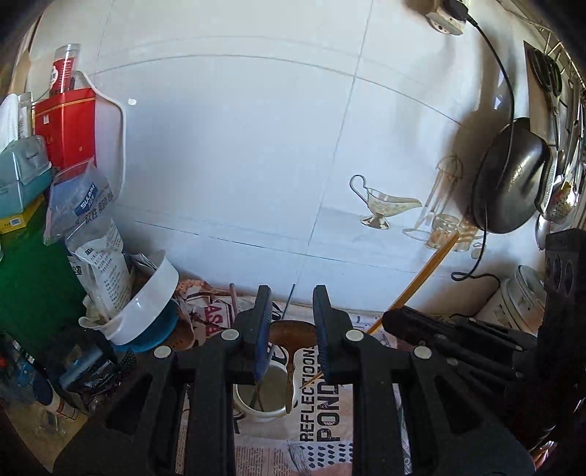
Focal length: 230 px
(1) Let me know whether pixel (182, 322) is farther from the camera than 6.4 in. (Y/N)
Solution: Y
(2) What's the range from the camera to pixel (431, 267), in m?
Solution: 0.128 m from the camera.
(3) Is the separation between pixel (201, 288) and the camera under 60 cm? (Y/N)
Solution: Y
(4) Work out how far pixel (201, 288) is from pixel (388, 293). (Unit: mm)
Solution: They're about 388 mm apart.
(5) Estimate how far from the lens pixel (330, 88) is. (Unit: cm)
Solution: I'd estimate 24.2 cm.
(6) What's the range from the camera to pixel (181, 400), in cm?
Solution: Around 5.7 cm.
